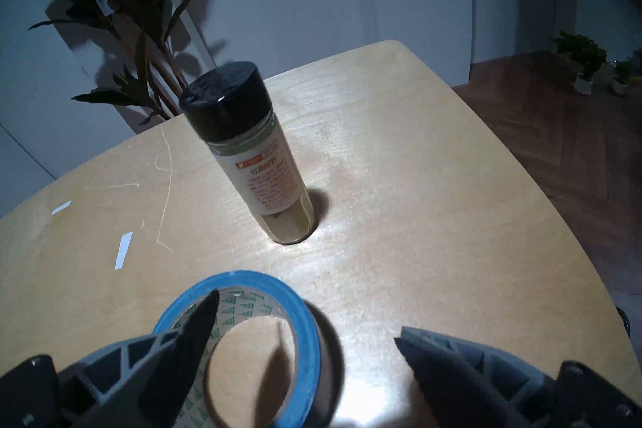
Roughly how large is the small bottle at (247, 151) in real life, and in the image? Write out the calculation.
Real size ≈ 11.9 cm
Edges: (211, 70), (289, 243)
Size in pixels = √((289 − 211)² + (243 − 70)²) = 190 px
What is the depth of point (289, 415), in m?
0.112
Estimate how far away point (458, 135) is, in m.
0.223
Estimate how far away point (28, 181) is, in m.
1.443
